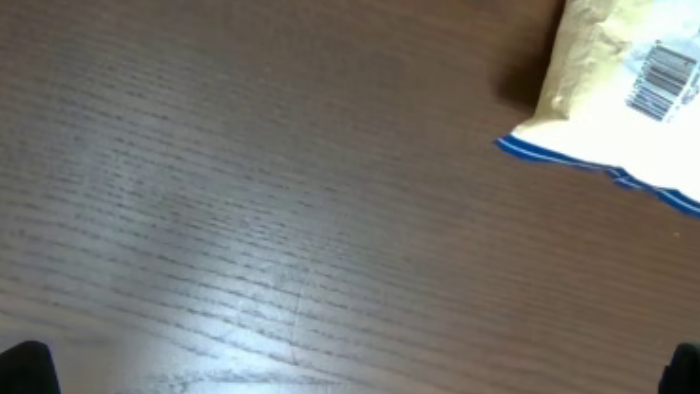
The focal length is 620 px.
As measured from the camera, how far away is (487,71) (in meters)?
0.250

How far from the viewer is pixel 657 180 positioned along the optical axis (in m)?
0.238

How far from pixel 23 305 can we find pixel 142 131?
96mm

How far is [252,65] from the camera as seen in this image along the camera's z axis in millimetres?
240

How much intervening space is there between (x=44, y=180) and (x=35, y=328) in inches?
2.75

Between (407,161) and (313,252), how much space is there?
5.8 cm

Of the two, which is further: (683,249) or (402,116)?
(683,249)

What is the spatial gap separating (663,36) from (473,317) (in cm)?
14.8

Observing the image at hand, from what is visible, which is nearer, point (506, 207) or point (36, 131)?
point (36, 131)

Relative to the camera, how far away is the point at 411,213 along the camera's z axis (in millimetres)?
269

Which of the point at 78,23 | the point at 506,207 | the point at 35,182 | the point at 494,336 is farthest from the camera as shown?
the point at 494,336

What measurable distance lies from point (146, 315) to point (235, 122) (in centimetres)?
9.7

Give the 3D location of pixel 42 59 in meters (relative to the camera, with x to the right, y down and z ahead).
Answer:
(-0.118, -0.053, 0.233)

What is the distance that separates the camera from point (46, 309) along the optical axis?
27.0 cm

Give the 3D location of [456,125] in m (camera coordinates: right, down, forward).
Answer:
(0.045, -0.030, 0.257)

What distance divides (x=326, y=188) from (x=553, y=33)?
113 mm

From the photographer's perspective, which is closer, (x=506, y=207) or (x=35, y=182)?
(x=35, y=182)

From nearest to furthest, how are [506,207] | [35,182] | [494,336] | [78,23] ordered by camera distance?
1. [78,23]
2. [35,182]
3. [506,207]
4. [494,336]

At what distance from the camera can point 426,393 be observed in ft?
0.999

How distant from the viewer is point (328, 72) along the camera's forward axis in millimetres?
244

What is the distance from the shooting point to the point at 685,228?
28.5cm

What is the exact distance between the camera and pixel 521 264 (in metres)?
0.284

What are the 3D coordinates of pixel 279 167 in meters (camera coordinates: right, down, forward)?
(-0.029, -0.012, 0.257)
